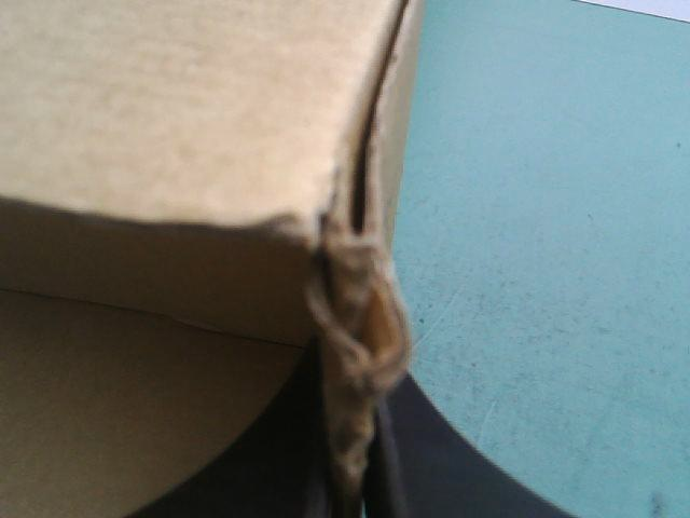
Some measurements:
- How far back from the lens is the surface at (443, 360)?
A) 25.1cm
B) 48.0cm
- A
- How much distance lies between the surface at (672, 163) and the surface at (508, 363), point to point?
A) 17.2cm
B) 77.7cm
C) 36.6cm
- A
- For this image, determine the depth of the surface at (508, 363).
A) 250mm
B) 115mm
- A
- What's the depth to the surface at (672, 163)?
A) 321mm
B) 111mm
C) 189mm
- A
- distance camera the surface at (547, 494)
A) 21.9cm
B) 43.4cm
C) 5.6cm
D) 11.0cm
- A
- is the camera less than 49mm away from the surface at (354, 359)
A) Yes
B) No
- B
